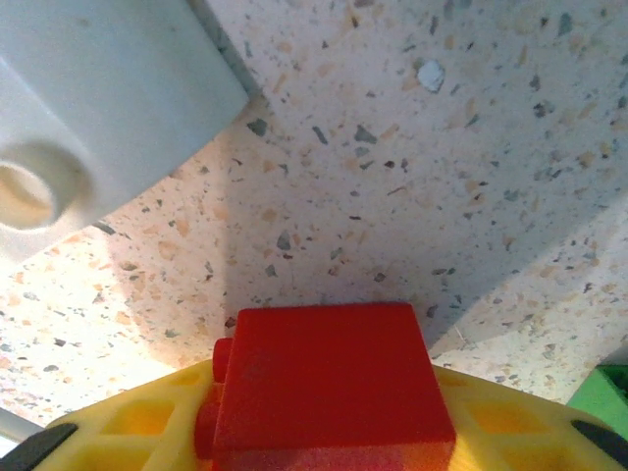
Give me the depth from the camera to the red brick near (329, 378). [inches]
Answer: Around 2.8 inches.
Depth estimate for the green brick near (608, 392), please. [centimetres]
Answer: Around 10.0 centimetres.
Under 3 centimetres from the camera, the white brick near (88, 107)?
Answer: Nope.
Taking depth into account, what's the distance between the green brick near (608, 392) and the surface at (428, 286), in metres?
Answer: Around 0.063 metres.
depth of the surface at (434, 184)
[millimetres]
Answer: Around 71 millimetres.
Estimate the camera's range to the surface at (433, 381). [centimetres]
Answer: Around 7.0 centimetres.
